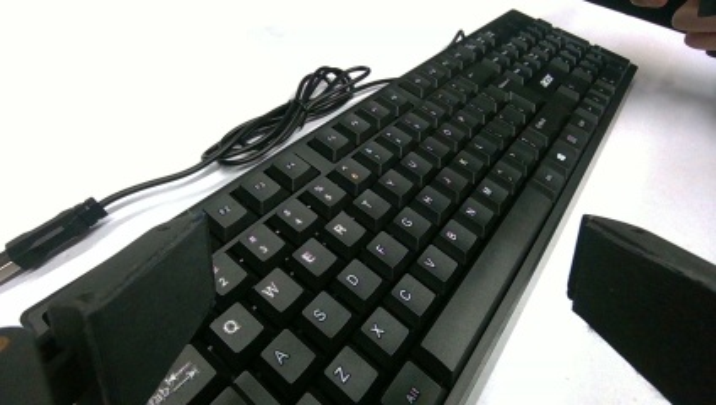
<question>The spot at pixel 66,149 — depth in millimeters? Roughly is fine. Number only.</question>
<answer>186</answer>
<question>Of the spot at pixel 551,250 and the spot at pixel 213,75, which one is farther from the camera?</question>
<answer>spot at pixel 213,75</answer>
<question>Which one is less deep in the scene, the spot at pixel 112,68 or the spot at pixel 149,171?</question>
<answer>spot at pixel 149,171</answer>
